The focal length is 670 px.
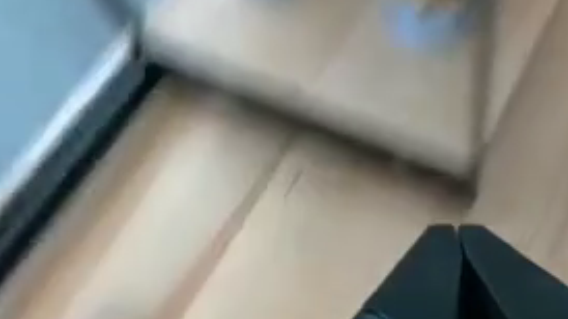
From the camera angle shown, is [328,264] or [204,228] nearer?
[328,264]

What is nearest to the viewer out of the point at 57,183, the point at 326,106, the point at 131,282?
the point at 326,106

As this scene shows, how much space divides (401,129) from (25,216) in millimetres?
208

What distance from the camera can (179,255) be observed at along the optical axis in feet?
1.204

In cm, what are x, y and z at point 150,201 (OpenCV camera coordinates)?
(-7.1, 2.3, 38.8)

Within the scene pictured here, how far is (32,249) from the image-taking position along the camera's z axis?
0.389m

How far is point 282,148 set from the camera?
0.386m

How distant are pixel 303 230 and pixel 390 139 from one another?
71 mm

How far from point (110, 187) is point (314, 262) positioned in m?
0.127

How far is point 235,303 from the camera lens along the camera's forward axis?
34.6cm

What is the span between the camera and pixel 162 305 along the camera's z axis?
0.354 m

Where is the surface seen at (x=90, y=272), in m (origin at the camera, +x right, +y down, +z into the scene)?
(-0.099, 0.059, 0.374)

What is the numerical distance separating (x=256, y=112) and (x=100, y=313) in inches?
5.28

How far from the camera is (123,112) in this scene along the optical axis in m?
0.411

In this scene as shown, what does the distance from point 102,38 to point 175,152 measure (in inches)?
53.75

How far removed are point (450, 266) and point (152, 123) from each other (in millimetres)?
345

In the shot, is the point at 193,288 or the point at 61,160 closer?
the point at 193,288

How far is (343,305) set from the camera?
1.089 ft

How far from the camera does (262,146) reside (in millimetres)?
390

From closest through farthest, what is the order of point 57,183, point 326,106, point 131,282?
point 326,106
point 131,282
point 57,183

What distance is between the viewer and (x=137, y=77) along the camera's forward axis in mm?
414

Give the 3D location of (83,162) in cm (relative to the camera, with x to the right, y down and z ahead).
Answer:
(-11.0, 0.1, 40.2)

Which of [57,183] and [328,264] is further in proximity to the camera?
[57,183]
